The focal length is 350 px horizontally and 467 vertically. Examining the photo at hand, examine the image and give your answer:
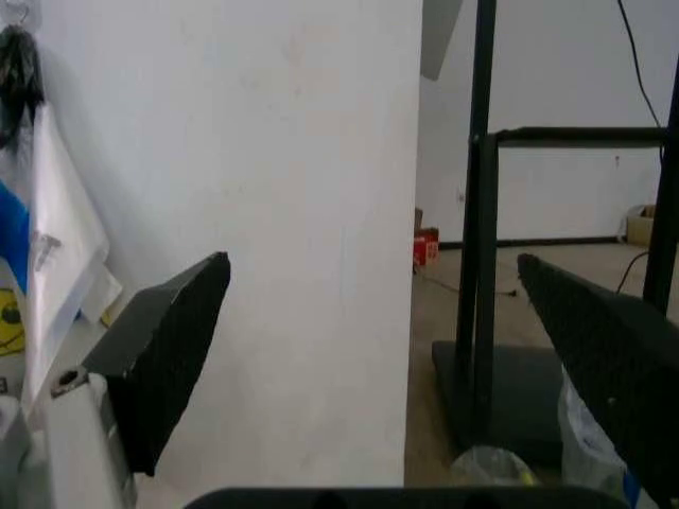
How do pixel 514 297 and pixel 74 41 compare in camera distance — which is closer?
pixel 74 41

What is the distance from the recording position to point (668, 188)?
2.051 feet

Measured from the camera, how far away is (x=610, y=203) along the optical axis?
2783mm

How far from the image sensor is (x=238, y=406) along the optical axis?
51.7 cm

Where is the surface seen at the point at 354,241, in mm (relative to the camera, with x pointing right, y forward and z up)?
(31, 527, 18)

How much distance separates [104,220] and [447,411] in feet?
2.79

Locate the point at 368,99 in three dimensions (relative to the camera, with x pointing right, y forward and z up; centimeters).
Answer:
(5.0, 50.3, 17.3)

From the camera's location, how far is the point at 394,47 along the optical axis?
50.1cm

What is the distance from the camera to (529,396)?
0.94 m

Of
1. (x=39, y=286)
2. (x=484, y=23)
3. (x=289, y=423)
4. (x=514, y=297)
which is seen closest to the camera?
(x=39, y=286)

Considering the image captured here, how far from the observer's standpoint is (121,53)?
0.42 metres

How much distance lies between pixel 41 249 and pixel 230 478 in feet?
1.14

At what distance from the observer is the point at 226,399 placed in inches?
20.14

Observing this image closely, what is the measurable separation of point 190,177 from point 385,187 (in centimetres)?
27.9

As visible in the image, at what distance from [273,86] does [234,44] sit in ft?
0.20

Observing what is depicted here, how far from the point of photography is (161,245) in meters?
0.46

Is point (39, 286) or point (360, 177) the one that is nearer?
point (39, 286)

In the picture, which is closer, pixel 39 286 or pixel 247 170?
pixel 39 286

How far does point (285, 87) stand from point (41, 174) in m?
0.29

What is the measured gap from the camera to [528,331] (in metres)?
1.49

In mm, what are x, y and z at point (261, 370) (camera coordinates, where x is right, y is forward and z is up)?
(-110, 518, -129)

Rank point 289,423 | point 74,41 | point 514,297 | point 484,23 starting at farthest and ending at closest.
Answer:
1. point 514,297
2. point 484,23
3. point 289,423
4. point 74,41

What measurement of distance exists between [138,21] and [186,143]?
0.12 m
